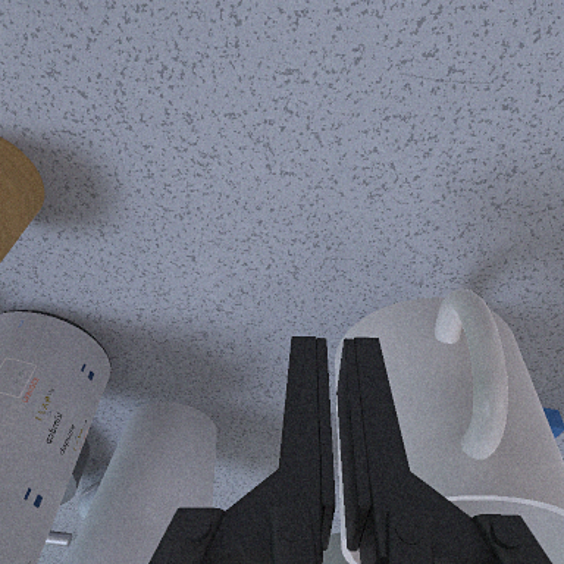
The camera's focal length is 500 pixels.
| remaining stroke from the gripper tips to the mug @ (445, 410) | 2.6 cm |
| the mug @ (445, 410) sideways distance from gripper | 4.6 cm right |
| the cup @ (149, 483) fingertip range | 16.7 cm |
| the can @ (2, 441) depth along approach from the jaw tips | 2.1 cm |
